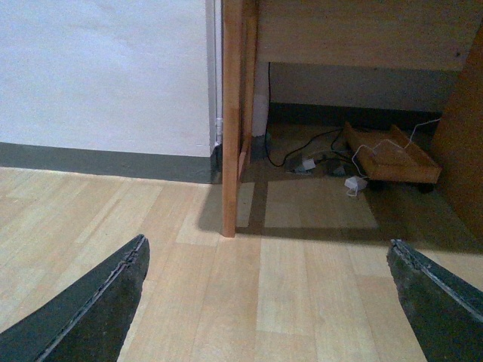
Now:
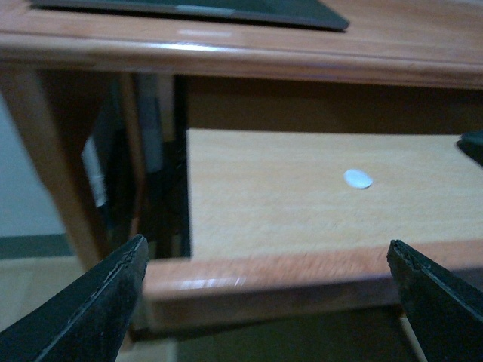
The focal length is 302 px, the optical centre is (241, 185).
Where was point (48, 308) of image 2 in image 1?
on the gripper
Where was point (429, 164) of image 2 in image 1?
out of view
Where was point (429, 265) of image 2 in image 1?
on the gripper
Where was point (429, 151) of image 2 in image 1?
out of view
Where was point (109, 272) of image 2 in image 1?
on the gripper
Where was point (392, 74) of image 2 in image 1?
out of view
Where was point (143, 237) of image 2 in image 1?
on the gripper
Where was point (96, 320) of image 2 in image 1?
on the gripper
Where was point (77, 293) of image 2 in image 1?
on the gripper
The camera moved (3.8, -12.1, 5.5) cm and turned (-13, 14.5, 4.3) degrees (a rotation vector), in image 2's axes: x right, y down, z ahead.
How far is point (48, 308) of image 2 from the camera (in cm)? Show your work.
Match in image 1: it moves with the camera, so can't triangulate
Depth by eye ≈ 6.7 cm
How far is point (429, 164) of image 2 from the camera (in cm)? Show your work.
Match in image 1: out of view, so can't triangulate
Depth by eye ≈ 28.6 cm
